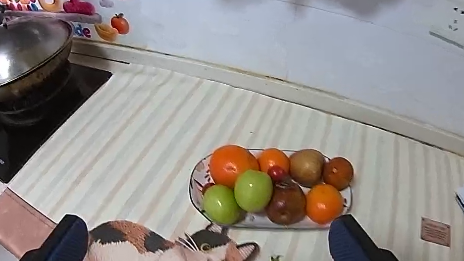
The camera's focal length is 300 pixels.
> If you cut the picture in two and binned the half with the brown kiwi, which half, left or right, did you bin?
right
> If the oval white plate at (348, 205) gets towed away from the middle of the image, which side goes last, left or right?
left
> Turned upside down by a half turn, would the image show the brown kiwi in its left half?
yes
